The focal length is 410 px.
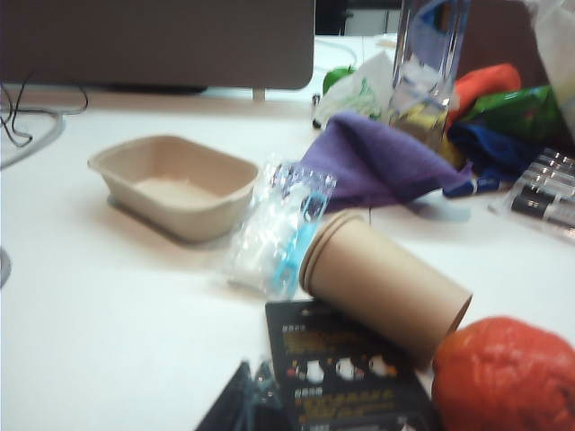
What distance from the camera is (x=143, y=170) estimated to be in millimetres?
482

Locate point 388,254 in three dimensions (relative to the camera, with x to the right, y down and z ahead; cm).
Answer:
(6.2, 2.5, 26.9)

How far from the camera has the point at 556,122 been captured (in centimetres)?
45.7

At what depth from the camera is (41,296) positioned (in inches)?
12.98

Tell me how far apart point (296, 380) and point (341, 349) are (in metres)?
0.041

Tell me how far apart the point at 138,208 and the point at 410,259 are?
271mm

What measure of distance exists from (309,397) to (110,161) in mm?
339

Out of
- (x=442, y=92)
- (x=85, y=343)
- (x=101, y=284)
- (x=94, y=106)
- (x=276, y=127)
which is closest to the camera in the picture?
(x=85, y=343)

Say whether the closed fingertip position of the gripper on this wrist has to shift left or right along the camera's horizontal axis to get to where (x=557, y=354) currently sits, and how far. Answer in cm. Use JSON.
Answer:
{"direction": "right", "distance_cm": 13.2}

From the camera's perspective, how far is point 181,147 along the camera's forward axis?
481mm

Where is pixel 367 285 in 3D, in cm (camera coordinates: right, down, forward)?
(4.7, 4.5, 26.3)

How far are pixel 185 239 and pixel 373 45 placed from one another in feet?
3.478

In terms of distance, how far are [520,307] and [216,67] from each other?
633 millimetres

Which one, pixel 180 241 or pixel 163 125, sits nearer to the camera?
pixel 180 241

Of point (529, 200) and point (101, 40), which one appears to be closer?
point (529, 200)

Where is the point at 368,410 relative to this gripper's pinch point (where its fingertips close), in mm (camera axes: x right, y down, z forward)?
(52, 74, 141)

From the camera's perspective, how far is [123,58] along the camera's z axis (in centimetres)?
76.4

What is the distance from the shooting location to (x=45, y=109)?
28.83 inches

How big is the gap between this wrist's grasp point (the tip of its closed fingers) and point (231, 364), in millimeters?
193

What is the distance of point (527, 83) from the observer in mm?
612

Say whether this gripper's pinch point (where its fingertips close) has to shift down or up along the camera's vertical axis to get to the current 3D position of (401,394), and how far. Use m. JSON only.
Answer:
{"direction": "down", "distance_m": 0.070}

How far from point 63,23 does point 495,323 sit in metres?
0.842

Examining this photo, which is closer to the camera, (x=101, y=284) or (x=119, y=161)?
(x=101, y=284)

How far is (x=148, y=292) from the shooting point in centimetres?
33.3

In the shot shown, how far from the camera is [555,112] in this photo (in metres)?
0.454

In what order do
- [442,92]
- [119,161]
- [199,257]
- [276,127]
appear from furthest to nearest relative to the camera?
[276,127], [119,161], [442,92], [199,257]

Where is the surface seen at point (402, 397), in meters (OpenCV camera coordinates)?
(0.064, 0.109, 0.246)
